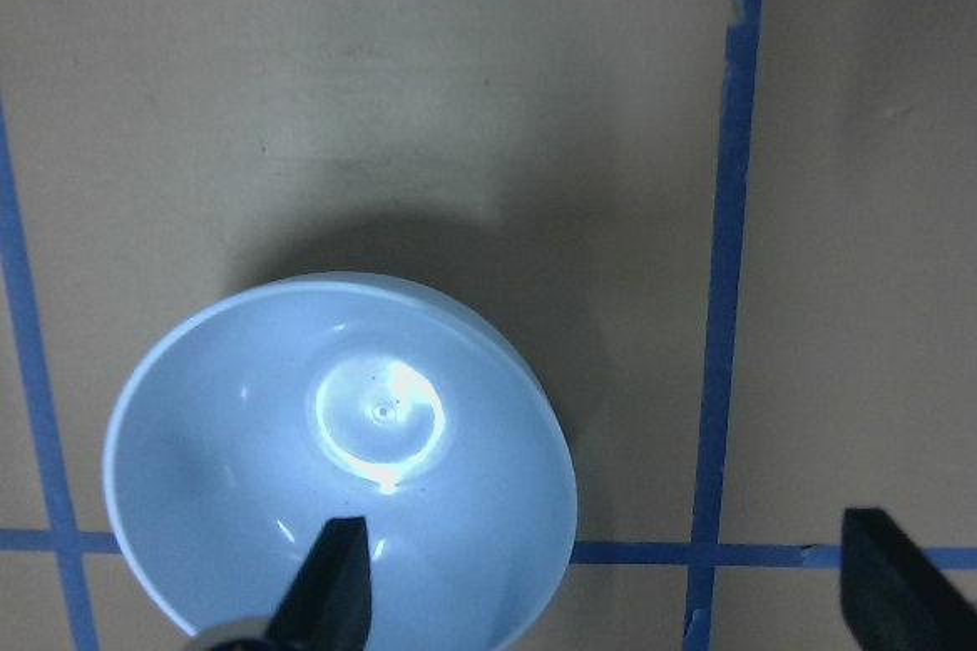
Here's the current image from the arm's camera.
Lining my fingers up with the blue bowl at [313, 399] takes a sideways move of 3.4 inches left.
The fingertips would come level with the blue bowl at [313, 399] after a forward move of 3.8 inches.
